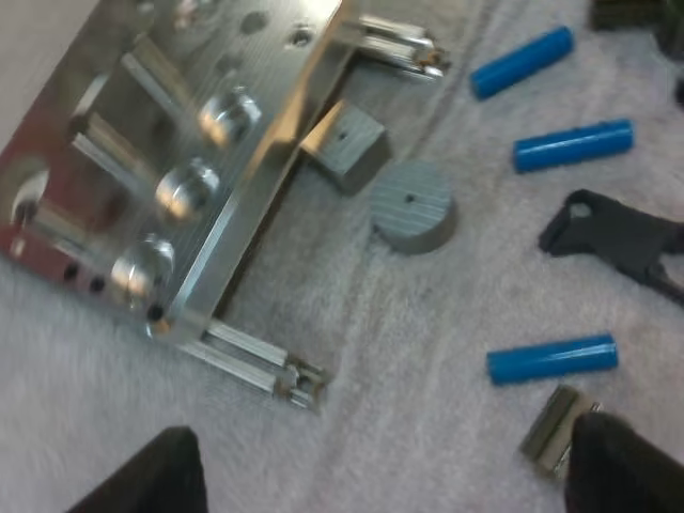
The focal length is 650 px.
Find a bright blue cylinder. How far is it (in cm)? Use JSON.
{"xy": [609, 138], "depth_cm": 37.4}
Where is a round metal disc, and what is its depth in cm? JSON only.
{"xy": [412, 200], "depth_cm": 37.8}
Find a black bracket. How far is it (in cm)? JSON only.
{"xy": [631, 239], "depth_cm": 35.2}
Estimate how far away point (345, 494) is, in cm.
36.1
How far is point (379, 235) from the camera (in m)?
0.40
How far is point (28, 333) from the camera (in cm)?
45.7
